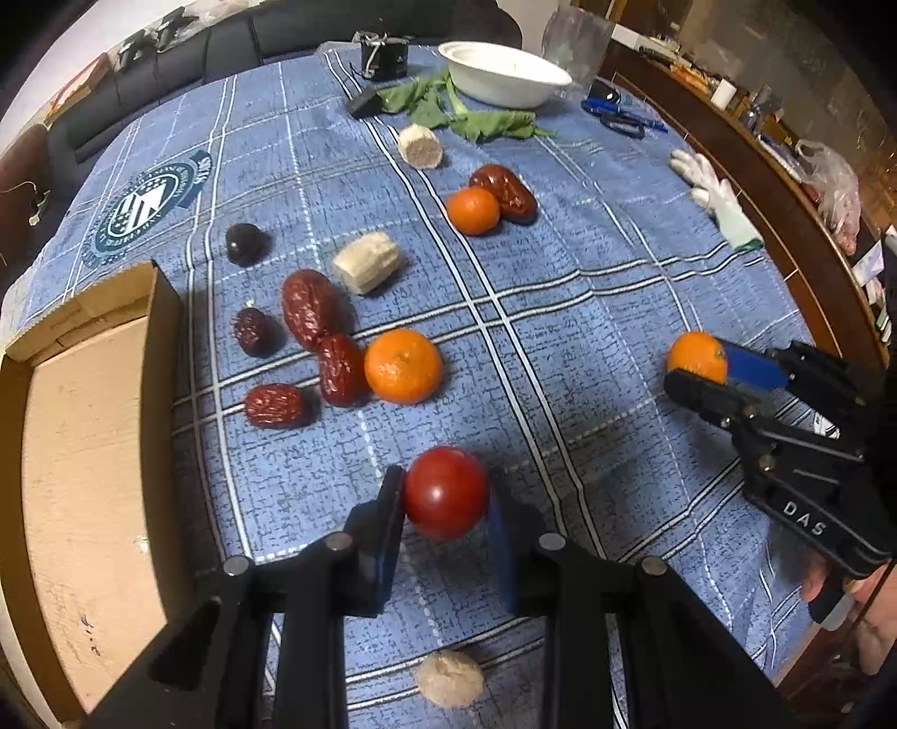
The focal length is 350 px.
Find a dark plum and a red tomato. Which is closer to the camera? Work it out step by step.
Dark plum: at (244, 243), depth ≈ 16.2 cm
Red tomato: at (446, 492), depth ≈ 10.1 cm
Comparison: 10.1 < 16.2
Closer: red tomato
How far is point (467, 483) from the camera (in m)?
0.103
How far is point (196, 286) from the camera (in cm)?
16.5
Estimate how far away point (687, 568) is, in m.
0.138
